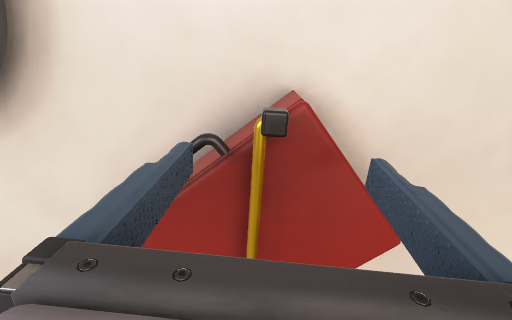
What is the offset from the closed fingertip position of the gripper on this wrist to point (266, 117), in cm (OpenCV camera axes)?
(-1.0, -3.5, -0.4)

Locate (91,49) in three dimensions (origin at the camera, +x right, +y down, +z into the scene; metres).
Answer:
(-0.166, -0.111, 0.282)

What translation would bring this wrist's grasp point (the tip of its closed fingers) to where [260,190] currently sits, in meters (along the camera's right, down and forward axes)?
(-0.014, 0.021, 0.023)

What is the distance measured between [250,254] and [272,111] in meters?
0.13

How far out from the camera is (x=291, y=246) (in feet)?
0.92

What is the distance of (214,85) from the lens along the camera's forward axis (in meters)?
0.29

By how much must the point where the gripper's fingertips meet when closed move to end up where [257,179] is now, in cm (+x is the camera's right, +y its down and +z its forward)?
(-1.6, 1.2, 1.8)

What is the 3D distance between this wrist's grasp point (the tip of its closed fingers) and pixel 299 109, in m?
0.05

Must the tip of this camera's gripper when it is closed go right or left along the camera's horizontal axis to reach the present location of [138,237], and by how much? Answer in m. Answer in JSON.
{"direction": "left", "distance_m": 0.070}

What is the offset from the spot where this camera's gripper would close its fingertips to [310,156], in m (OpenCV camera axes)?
(0.030, -0.007, 0.037)

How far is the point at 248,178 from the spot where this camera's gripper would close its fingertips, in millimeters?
52

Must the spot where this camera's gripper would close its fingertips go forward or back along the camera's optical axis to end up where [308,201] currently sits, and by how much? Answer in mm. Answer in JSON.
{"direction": "forward", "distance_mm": 54}

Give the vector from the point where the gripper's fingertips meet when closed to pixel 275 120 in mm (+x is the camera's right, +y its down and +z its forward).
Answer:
(-3, -33, -3)

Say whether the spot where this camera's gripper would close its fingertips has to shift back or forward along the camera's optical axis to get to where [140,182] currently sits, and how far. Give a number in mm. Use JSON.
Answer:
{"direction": "back", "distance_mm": 70}

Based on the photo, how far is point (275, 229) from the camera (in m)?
0.27

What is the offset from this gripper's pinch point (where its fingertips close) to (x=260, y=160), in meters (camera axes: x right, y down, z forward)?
(-0.014, -0.004, 0.012)

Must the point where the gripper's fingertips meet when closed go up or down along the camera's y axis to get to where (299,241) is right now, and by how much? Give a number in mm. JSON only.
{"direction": "down", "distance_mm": 77}

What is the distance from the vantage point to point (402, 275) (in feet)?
0.25
